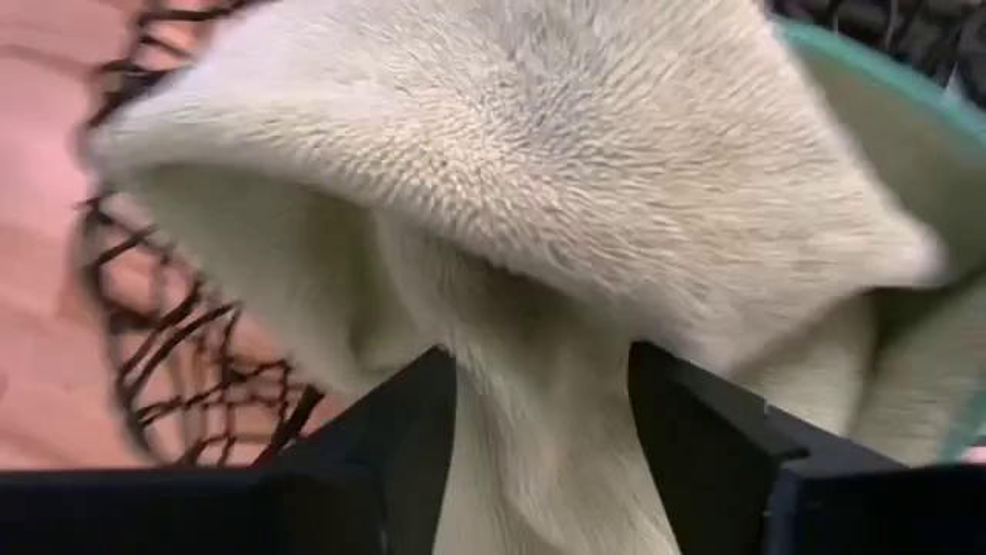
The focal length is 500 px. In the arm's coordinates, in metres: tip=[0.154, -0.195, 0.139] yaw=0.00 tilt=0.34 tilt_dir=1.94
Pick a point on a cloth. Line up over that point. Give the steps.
Cloth: pixel (526, 182)
Going straight down, the gripper lands at: (551, 359)
Error right in the image ~ -0.004 m
Error up in the image ~ 0.036 m
Image right, in the arm's axes = (cos(yaw), sin(yaw)) = (cos(0.00), sin(0.00)) = (1.000, 0.000)
Image up, in the arm's axes = (-sin(yaw), cos(yaw)) = (0.000, 1.000)
Move = error right * image right + error up * image up = -0.004 * (1.000, 0.000) + 0.036 * (0.000, 1.000) = (-0.004, 0.036) m
New position = tip + move = (0.154, -0.195) + (-0.004, 0.036) = (0.150, -0.159) m
Length of the move = sqrt((-0.004)**2 + 0.036**2) = 0.036 m
Already lined up (within 0.02 m)? 0.036 >= 0.02, so no
